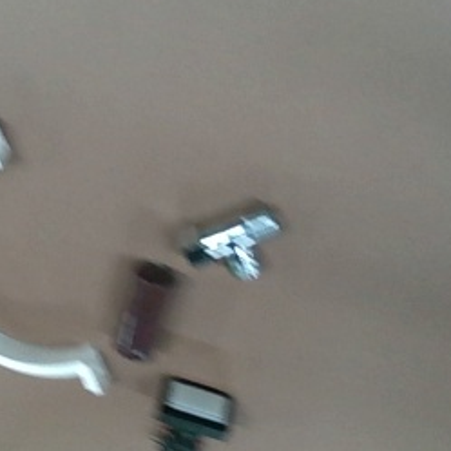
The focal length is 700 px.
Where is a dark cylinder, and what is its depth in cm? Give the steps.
Position in the image: (140, 323)
Opposite edges: (131, 357), (159, 265)
Apparent size = sqrt((159 - 131)**2 + (357 - 265)**2) = 96 px
Physical size ~ 6.4 cm
Depth = focal length * physical size / apparent size = 700 * 6.4 / 96 = 46.7 cm
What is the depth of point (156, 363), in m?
0.49
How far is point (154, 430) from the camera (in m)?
0.52
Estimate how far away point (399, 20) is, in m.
0.38
